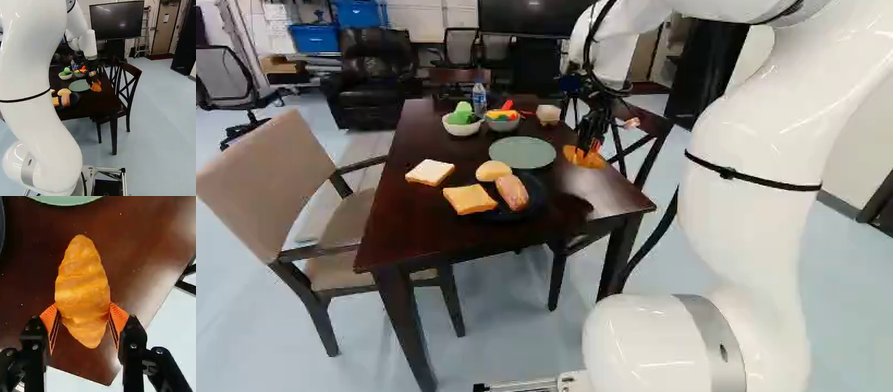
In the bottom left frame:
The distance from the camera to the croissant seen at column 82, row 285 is 16 cm.
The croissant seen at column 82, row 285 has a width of 6 cm.
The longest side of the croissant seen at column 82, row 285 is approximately 12 cm.
